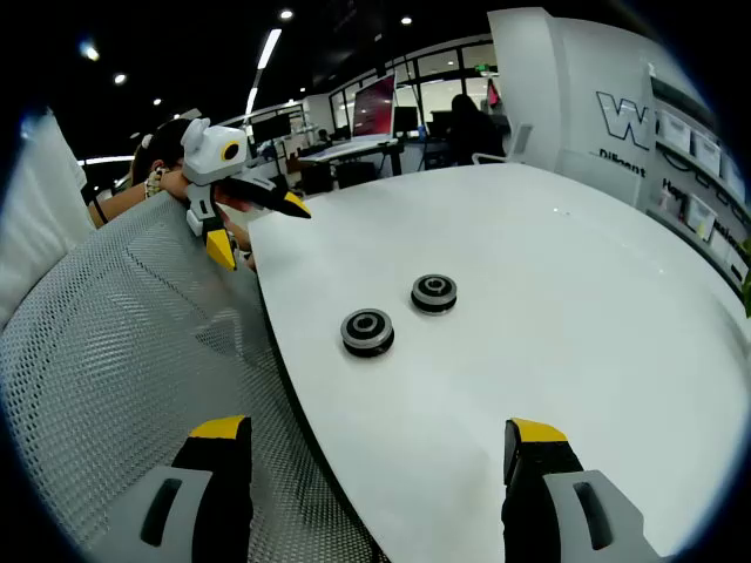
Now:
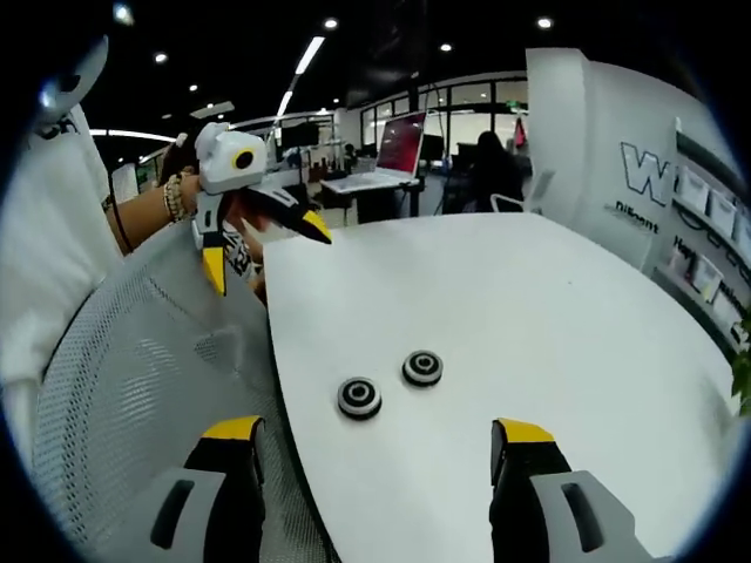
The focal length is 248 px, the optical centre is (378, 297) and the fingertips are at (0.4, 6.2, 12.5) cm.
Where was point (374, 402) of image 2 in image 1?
[384, 333]
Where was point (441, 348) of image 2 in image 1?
[450, 274]
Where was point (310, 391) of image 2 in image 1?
[310, 333]
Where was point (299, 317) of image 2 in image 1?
[291, 271]
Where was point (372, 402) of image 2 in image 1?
[382, 333]
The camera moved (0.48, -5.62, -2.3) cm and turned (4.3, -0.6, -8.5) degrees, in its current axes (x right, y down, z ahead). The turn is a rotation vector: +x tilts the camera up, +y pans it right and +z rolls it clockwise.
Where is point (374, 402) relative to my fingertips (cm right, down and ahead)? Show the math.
Match in image 1: (384, 333)
Lens distortion: too large to triangulate
Depth by eye ≈ 21.7 cm
Right of the camera ≈ -0.4 cm
Down from the camera ≈ 9.8 cm
From the fingertips = (right, down, depth) − fingertips = (-0.4, 9.8, 21.7) − (0.4, 6.2, 12.5) = (-0.8, 3.6, 9.2) cm
Between the fingers? no
